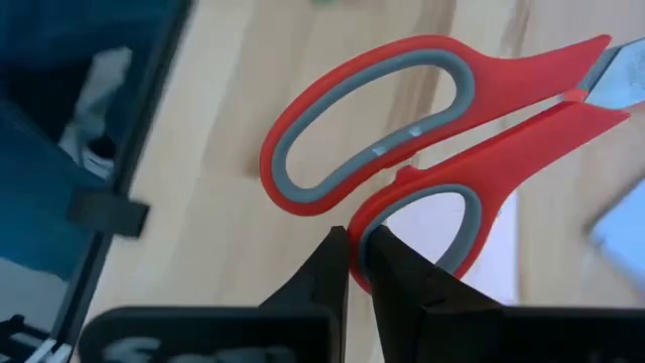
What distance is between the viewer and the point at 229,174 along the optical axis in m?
0.221

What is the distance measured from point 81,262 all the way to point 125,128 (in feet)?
0.321

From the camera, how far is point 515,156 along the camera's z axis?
0.091 meters

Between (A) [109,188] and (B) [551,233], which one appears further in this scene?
(A) [109,188]

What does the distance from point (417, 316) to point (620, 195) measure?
0.209 metres

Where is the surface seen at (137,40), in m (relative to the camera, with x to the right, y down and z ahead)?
(-0.144, -0.111, 0.251)

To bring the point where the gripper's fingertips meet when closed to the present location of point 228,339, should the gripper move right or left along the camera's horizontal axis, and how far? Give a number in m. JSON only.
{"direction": "left", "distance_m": 0.021}

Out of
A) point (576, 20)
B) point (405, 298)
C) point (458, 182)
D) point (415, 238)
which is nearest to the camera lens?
point (405, 298)

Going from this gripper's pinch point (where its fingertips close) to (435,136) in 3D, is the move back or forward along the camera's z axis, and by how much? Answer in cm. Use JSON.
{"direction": "back", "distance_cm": 1.7}

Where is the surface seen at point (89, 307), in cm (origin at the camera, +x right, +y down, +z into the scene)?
(-15.7, 8.3, 21.7)

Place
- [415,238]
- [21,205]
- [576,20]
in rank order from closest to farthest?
[415,238] < [576,20] < [21,205]

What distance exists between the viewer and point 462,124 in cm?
9.0

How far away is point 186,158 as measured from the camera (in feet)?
0.741

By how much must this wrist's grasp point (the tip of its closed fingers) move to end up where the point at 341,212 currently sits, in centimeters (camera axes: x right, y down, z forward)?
(0.1, 0.0, 10.0)

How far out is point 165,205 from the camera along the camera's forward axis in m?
0.222

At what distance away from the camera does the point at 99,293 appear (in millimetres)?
217

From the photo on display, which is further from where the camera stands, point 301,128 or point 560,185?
point 560,185

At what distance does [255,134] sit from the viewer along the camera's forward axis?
0.223 meters

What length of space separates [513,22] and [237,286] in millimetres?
253

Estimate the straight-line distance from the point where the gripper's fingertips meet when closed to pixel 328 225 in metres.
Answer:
0.100

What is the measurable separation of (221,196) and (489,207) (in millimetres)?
171

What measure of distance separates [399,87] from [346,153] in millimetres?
58

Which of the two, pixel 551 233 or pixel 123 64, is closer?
pixel 551 233

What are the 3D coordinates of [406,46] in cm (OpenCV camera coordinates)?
(2.3, -3.8, 9.0)

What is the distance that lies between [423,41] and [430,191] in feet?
0.137

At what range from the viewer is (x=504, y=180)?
93 mm

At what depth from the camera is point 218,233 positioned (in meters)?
0.215
